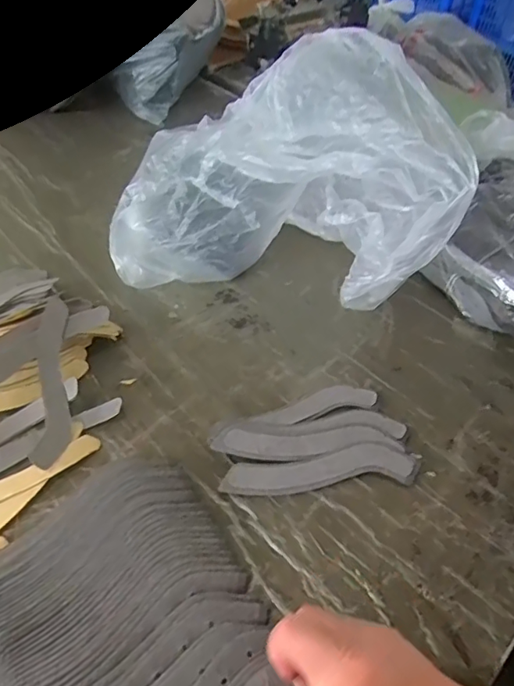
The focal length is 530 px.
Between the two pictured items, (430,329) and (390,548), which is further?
(430,329)

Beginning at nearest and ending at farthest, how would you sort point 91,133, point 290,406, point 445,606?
point 445,606 → point 290,406 → point 91,133

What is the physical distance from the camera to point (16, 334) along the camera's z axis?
456mm

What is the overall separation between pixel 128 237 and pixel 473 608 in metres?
0.468

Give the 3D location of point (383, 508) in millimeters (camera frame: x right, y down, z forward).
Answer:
(101, 131, 422)

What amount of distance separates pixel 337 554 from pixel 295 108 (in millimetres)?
405

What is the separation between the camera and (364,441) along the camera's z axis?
18.02 inches

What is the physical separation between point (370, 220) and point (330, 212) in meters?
0.044

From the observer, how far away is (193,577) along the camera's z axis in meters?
0.361

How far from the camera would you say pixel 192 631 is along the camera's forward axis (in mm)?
342

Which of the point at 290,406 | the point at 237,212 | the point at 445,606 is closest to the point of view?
the point at 445,606

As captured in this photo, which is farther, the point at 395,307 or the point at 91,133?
the point at 91,133

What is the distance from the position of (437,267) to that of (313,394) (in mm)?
213

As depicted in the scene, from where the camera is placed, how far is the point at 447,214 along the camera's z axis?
44.9cm

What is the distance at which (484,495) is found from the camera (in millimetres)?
434

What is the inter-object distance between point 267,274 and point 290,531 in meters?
0.299

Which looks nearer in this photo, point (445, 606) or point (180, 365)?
point (445, 606)

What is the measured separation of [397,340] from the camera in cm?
54.4

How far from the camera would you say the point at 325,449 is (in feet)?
1.474

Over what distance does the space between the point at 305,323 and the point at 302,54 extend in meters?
0.267

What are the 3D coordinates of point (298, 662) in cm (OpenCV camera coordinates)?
(2.3, 18.1, 30.1)

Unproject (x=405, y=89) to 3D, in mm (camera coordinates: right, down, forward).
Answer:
(127, -217, 456)

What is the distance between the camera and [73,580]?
0.353 metres
